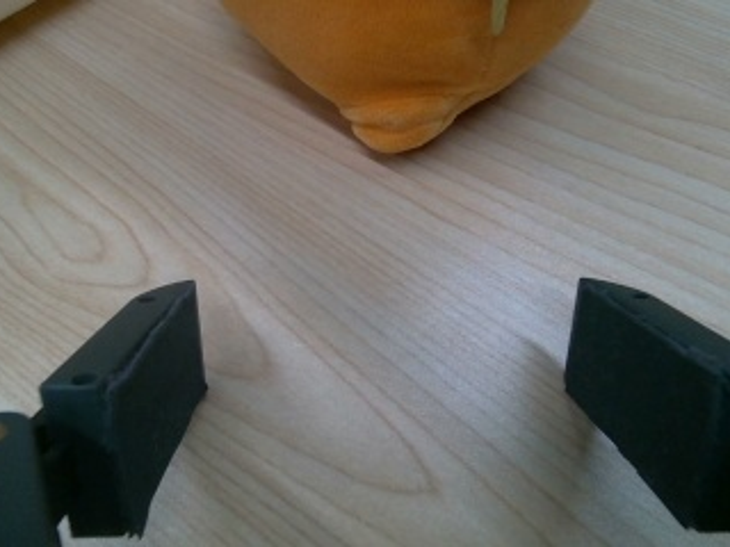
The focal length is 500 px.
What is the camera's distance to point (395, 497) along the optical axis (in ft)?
0.31

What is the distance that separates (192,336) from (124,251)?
0.05m

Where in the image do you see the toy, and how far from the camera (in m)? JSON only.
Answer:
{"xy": [404, 58], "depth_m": 0.106}

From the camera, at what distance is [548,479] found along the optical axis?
3.82 inches

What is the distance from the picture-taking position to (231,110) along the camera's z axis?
0.14 m

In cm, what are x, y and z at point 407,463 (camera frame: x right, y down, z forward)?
(0.8, 3.7, 9.7)

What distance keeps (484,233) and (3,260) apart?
118mm

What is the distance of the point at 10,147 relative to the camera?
13.3cm

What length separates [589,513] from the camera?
0.09 meters

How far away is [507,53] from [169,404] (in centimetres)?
10.0

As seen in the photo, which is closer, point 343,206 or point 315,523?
point 315,523

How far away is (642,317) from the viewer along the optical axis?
7.3 cm

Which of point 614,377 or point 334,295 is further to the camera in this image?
point 334,295

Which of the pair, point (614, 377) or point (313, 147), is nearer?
point (614, 377)

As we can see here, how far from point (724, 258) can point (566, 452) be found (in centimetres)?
6.6

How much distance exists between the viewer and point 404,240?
0.402ft

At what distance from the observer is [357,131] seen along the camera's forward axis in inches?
5.02

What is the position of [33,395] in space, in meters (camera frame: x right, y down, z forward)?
(-0.070, 0.026, 0.100)
